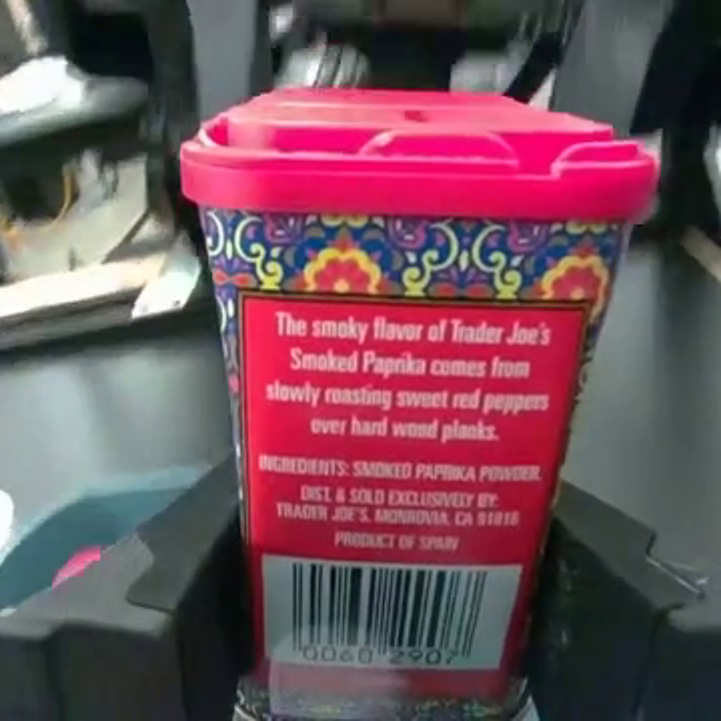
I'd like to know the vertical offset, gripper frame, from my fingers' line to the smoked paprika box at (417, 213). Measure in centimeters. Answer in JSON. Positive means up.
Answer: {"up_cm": 4.8}
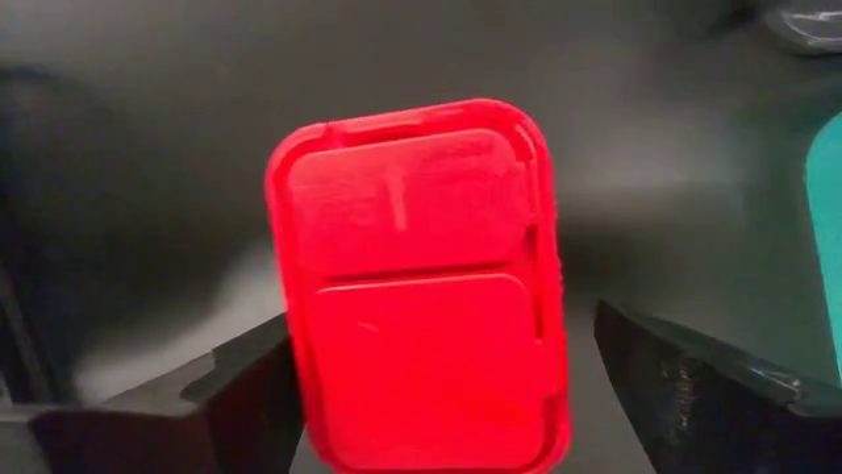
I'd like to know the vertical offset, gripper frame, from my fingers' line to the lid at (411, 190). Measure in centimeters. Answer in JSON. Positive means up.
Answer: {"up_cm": 3.9}
